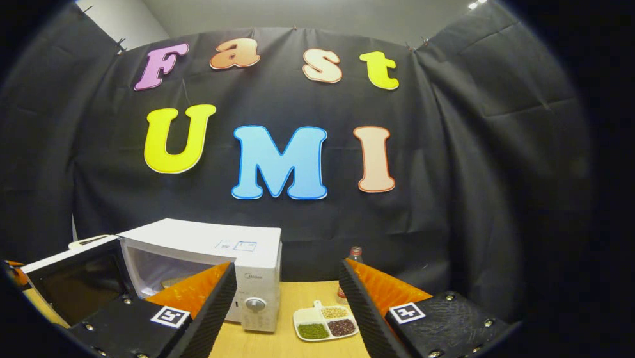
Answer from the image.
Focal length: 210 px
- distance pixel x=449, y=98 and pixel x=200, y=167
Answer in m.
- 1.145 m
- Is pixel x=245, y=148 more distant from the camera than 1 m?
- no
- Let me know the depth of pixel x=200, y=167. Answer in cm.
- 66.0 cm
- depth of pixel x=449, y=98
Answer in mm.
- 765 mm
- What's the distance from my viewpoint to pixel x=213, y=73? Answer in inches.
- 27.6 in
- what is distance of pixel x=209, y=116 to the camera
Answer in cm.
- 68.2 cm
